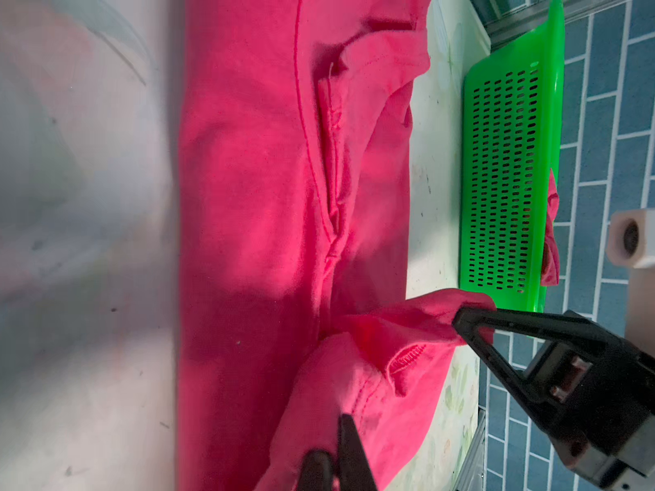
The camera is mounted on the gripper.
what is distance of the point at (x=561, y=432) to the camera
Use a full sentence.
The point at (x=561, y=432) is at a depth of 13.5 centimetres.
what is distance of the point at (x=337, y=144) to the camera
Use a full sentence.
The point at (x=337, y=144) is at a depth of 14.3 centimetres.
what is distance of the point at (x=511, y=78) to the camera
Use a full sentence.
The point at (x=511, y=78) is at a depth of 33.8 centimetres.
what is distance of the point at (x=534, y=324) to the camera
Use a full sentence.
The point at (x=534, y=324) is at a depth of 15.7 centimetres.
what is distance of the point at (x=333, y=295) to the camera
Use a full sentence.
The point at (x=333, y=295) is at a depth of 16.4 centimetres.
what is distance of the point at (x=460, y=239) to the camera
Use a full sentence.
The point at (x=460, y=239) is at a depth of 40.8 centimetres.
